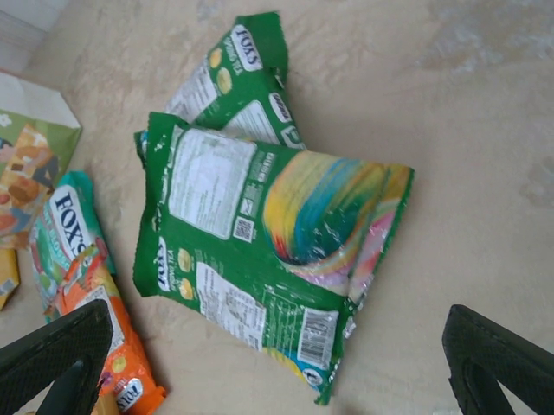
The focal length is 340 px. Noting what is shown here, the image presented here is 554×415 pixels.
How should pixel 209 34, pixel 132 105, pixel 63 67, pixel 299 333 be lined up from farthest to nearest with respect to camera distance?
pixel 63 67, pixel 132 105, pixel 209 34, pixel 299 333

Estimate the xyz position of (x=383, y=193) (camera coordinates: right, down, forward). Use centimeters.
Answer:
(5.1, -0.6, 15.9)

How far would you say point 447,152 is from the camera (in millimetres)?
167

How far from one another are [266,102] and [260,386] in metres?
0.181

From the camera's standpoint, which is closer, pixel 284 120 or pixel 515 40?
pixel 515 40

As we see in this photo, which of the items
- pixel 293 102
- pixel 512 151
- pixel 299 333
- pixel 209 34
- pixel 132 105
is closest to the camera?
pixel 512 151

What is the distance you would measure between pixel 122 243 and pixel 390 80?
28.7 centimetres

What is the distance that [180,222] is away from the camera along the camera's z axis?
0.718 ft

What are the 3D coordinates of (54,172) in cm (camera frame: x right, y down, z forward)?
(-28.0, -4.2, 42.9)

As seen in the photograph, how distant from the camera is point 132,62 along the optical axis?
1.200 feet

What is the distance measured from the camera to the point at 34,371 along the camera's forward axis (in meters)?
0.066

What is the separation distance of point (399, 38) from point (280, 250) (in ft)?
0.438

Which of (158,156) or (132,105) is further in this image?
(132,105)

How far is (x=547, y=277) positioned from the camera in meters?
0.139

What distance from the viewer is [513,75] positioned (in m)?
0.153

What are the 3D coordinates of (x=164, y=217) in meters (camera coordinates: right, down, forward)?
(-0.075, 0.008, 0.231)

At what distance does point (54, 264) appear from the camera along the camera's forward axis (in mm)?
366

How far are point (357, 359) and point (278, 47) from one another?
203 mm

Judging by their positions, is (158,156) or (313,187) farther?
(158,156)

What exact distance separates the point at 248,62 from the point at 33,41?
1.770ft

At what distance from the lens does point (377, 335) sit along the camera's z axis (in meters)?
0.179

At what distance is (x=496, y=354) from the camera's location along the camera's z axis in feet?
0.240
